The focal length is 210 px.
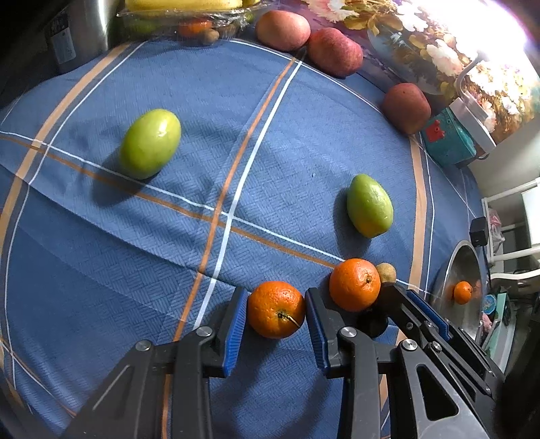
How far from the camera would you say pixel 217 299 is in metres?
0.128

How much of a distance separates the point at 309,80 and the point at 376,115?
10.2 centimetres

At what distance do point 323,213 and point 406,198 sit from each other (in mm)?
123

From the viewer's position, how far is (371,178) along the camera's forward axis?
156mm

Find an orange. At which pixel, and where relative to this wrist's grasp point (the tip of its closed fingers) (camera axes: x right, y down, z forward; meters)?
(276,309), offset (0.002, 0.005, -0.020)

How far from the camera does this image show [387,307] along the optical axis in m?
0.131

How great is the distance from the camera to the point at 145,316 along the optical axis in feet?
0.359

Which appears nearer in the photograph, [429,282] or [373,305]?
[373,305]

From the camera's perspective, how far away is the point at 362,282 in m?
0.130

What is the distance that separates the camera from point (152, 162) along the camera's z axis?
0.349 feet

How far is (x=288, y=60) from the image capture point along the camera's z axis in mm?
188

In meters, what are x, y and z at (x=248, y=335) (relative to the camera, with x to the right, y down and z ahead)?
(-0.017, 0.067, 0.129)

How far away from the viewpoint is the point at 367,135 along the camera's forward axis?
0.200 m

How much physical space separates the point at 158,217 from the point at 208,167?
0.050 m

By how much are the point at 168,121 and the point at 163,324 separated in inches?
5.15

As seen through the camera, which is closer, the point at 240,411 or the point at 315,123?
the point at 240,411

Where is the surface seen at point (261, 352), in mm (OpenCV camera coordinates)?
(-8, 80, 130)
